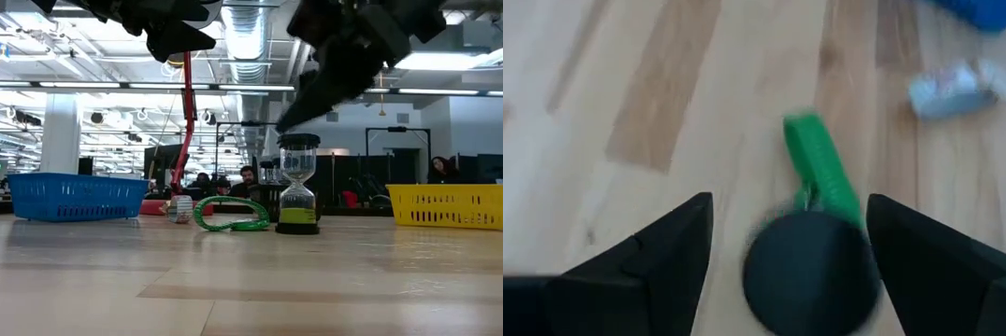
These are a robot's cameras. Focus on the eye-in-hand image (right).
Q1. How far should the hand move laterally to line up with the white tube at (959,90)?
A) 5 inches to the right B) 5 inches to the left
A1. A)

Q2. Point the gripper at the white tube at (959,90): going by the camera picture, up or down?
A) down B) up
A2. B)

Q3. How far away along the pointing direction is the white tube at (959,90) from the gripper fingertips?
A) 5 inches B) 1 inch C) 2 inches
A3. A)

